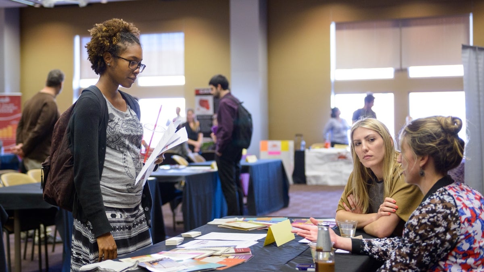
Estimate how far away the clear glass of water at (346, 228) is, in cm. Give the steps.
Edge pixels: (337, 222), (357, 222)
Actual size ≈ 7.6 cm
Size in pixels = 357 - 337 = 20 px
Focal length ≈ 500 px
Depth = focal length · actual size / size in pixels = 500 · 7.6 / 20 = 190.0 cm
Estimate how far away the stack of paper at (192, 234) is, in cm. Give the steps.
Edge pixels: (181, 234), (201, 234)
Actual size ≈ 7.9 cm
Size in pixels = 201 - 181 = 20 px
Depth = focal length · actual size / size in pixels = 500 · 7.9 / 20 = 197.5 cm
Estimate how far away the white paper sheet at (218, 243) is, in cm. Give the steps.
Edge pixels: (183, 243), (256, 243)
Actual size ≈ 25.5 cm
Size in pixels = 256 - 183 = 73 px
Depth = focal length · actual size / size in pixels = 500 · 25.5 / 73 = 174.7 cm
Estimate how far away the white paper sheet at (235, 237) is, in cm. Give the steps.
Edge pixels: (200, 235), (264, 237)
Actual size ≈ 24.3 cm
Size in pixels = √((264 - 200)² + (237 - 235)²) = 64 px
Depth = focal length · actual size / size in pixels = 500 · 24.3 / 64 = 189.8 cm
